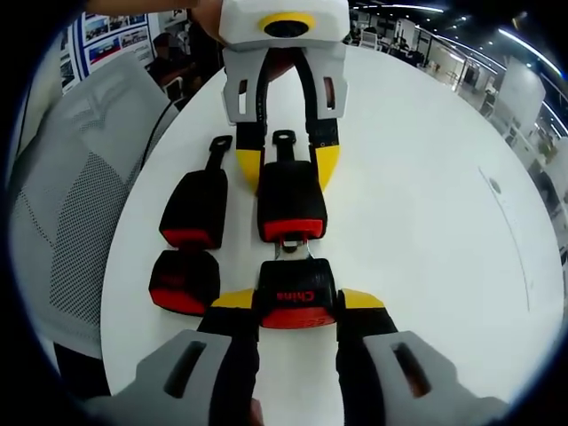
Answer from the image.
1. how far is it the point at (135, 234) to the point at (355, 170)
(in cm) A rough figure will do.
~26 cm
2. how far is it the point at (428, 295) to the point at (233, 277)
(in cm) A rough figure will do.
~17 cm
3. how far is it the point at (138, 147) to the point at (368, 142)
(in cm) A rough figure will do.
~36 cm
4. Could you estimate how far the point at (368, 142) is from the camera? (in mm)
~238 mm
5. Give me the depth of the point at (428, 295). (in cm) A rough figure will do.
~12 cm
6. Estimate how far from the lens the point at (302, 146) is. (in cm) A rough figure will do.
~22 cm
